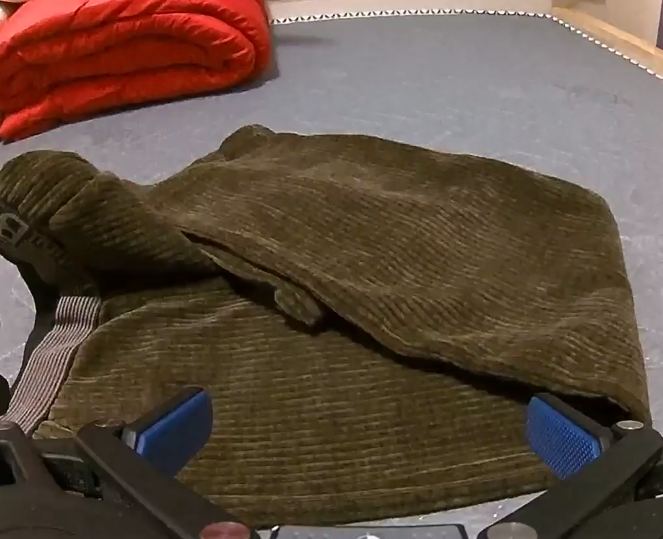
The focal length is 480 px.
Say whether the spot at pixel 265,21 sits closer to the lens than the spot at pixel 395,205 does. Reply YES or NO.
NO
Say whether the spot at pixel 657,4 sits closer to the lens than the spot at pixel 598,504 does. Reply YES or NO.
NO
Say whether the spot at pixel 503,113 sits closer to the lens than the spot at pixel 413,203 does. Reply YES or NO.
NO
